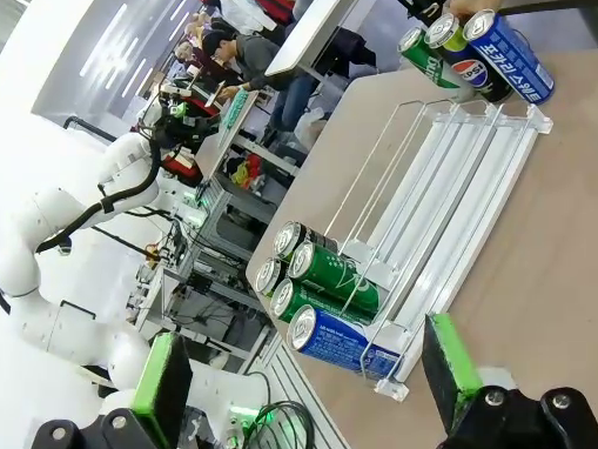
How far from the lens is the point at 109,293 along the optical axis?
2942 mm

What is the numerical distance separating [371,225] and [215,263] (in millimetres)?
2400

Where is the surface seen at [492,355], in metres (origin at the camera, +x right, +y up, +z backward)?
(0.192, -0.132, -0.384)

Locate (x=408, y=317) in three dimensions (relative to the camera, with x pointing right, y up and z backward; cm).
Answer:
(13.4, -11.6, -50.9)

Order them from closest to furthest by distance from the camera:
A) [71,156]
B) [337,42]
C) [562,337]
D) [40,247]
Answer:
[562,337]
[40,247]
[337,42]
[71,156]

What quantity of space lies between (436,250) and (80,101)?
4624 millimetres

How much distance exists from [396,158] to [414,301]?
0.29 meters

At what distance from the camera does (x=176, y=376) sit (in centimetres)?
11.9

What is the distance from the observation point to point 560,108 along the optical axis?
43.4 cm

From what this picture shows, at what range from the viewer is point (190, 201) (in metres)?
2.80

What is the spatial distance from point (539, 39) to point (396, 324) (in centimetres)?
186.4

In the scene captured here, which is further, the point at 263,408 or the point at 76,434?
the point at 263,408

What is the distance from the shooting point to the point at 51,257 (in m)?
2.77

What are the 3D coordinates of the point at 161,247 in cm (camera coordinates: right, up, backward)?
(-92.9, -15.5, -279.3)

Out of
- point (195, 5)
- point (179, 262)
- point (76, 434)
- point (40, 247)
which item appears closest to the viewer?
point (76, 434)

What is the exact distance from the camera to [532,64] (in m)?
0.44

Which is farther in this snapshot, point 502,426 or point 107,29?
point 107,29

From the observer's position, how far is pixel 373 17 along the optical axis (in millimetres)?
3906

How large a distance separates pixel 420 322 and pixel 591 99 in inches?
13.26

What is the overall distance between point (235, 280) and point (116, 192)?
82.76 inches

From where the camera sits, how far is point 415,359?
471mm

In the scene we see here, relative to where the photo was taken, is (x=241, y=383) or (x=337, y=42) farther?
(x=337, y=42)

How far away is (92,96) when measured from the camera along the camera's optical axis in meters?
4.20
